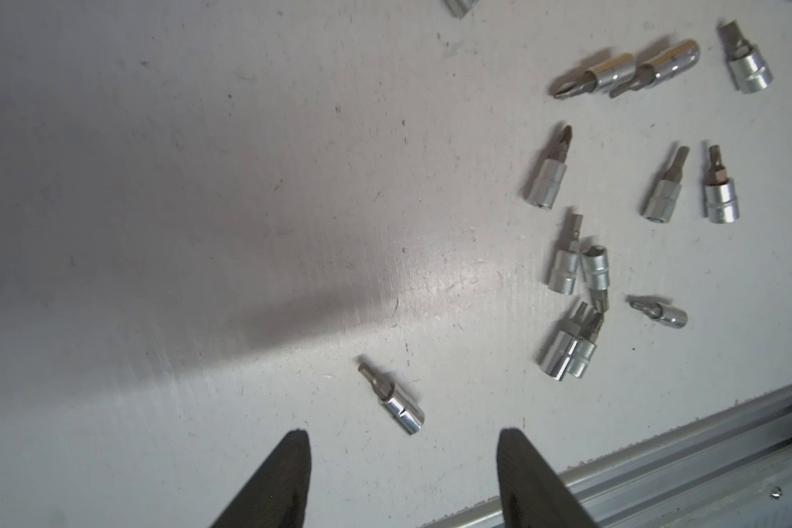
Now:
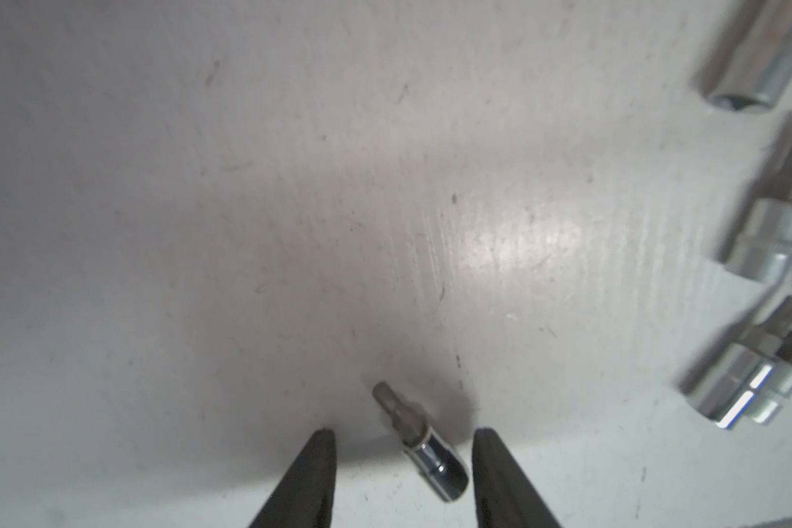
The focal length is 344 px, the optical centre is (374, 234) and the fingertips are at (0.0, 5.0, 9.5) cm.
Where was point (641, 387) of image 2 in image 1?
[515, 361]
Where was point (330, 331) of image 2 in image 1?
[331, 329]
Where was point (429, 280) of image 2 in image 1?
[389, 296]
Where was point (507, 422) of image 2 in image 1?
[438, 387]
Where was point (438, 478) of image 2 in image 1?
[404, 419]
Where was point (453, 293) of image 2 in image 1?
[403, 304]
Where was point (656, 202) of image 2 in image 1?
[509, 251]
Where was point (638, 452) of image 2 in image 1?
[518, 407]
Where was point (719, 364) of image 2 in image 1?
[553, 343]
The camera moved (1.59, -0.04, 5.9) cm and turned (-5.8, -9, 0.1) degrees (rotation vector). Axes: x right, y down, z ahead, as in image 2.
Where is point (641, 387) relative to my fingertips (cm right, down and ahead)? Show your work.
Match in image 1: (515, 361)
Lens distortion: small
Without the rotation = (515, 361) rotated by (5.8, 9, -0.1) degrees = (577, 331)
Shift in x = 577 − 641 = -64 px
Pixels from centre = 577 − 374 = 203 px
Depth = (focal length × move right − pixels from centre × move ahead) / shift = (344 × 1.59 − 203 × 5.9) / (-64) = (546.96 − 1197.7) / (-64) = -650.74 / (-64) = 10.2 cm
Right of the camera ≈ 7.9 cm
Down from the camera ≈ 4.2 cm
Offset = (right, down, depth) − fingertips = (7.9, 4.2, 10.2) − (0.0, 5.0, 9.5) = (7.9, -0.8, 0.7) cm
Would closing now pinch that exact spot? no
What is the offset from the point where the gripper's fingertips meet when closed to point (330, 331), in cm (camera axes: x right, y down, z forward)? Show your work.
Match in image 1: (331, 329)
Lens distortion: small
Without the rotation = (331, 329) rotated by (5.8, 9, -0.1) degrees = (386, 292)
Shift in x = 386 − 330 = 56 px
Pixels from centre = 386 − 374 = 12 px
Depth = (focal length × move right − pixels from centre × move ahead) / shift = (344 × 1.59 − 12 × 5.9) / 56 = (546.96 − 70.8) / 56 = 476.16 / 56 = 8.5 cm
Right of the camera = (x − centre x) × depth / focal length = (330 − 374) × 8.5 / 344 = -1.1 cm
Down from the camera = (y − centre y) × depth / focal length = (331 − 234) × 8.5 / 344 = 2.4 cm
Offset = (right, down, depth) − fingertips = (-1.1, 2.4, 8.5) − (0.0, 5.0, 9.5) = (-1.1, -2.6, -1.0) cm
Would closing now pinch that exact spot? no
